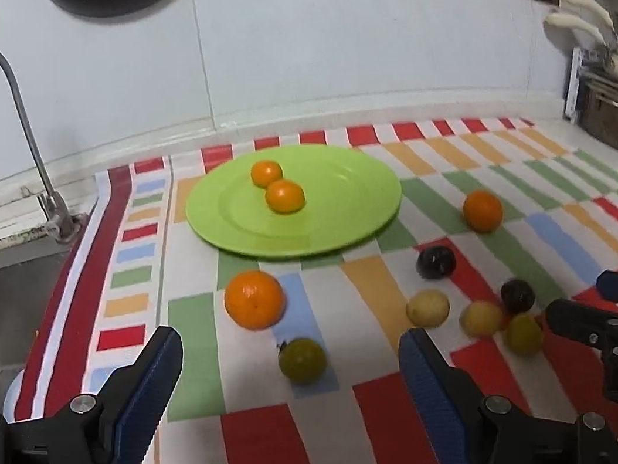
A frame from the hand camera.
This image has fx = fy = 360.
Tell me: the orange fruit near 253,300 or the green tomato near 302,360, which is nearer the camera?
The nearer one is the green tomato.
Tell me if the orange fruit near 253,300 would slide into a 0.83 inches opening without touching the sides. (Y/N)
N
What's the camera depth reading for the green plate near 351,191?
Around 14.6 inches.
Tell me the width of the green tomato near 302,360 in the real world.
1.1 inches, roughly.
